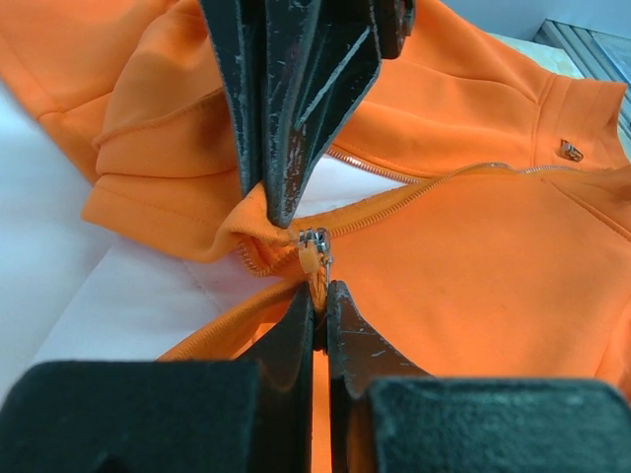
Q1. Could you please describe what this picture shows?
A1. Dark gripper jaws are holding part of an orange zippered garment over a white surface, with another dark tool reaching in from above.

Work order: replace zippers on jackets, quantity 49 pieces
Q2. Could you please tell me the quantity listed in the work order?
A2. 49 pieces

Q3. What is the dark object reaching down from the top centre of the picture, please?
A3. A dark, worn gripper-like tool

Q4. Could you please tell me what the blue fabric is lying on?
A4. The fabric is actually orange, and it is lying on a white surface.

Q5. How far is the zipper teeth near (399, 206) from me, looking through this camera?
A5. From the viewpoint of this photo, the zipper teeth near (399, 206) is 11.7 inches away.

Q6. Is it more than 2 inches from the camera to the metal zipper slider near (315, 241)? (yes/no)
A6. yes

